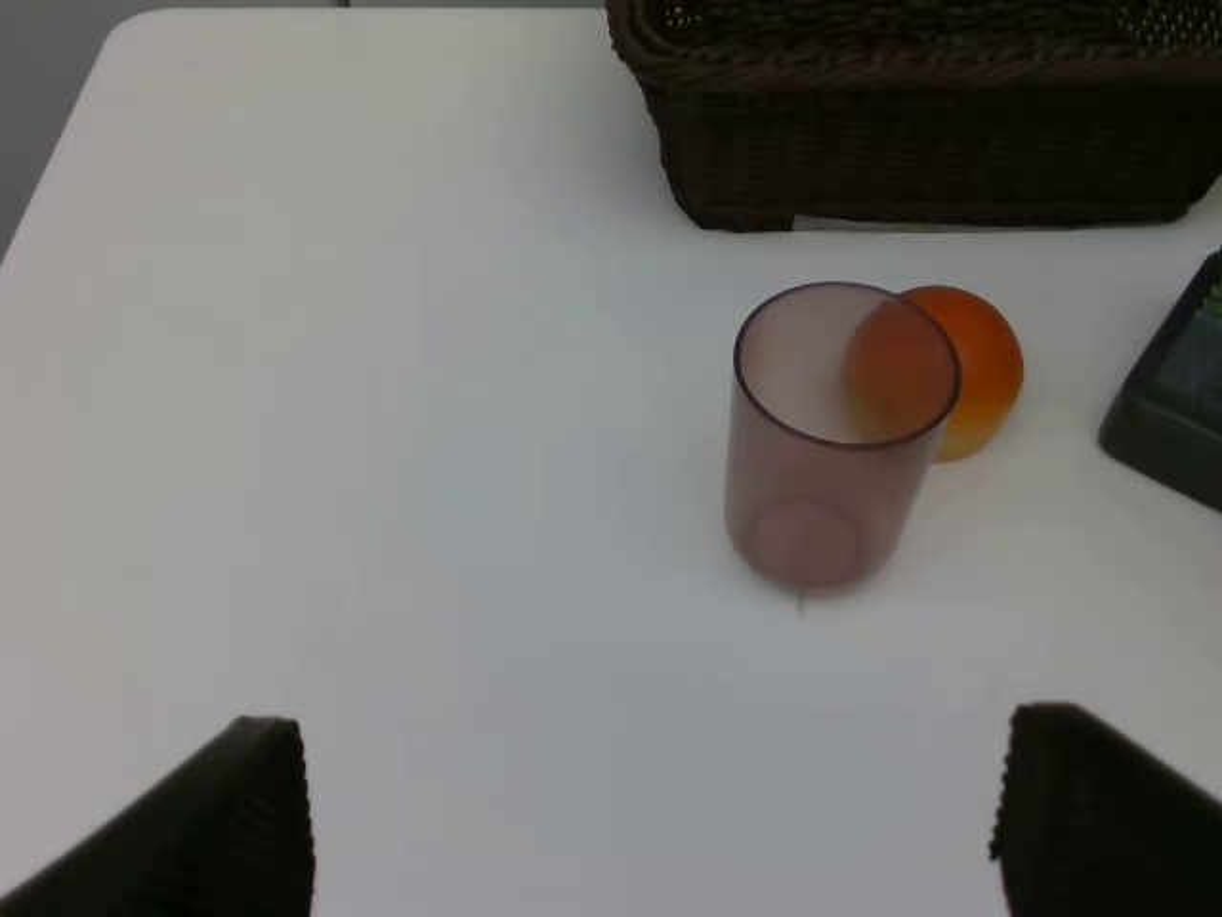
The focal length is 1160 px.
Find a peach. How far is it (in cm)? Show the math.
Pixel: (976, 363)
Edge pixels: (955, 289), (987, 440)
Size in the image = √((987 − 955)² + (440 − 289)²) = 154 px
Real size ≈ 6.0 cm
Depth = focal length × real size / size in the image = 1160 × 6.0 / 154 = 45.2 cm
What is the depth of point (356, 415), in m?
0.479
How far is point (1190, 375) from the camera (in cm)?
42.4
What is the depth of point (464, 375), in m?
0.491
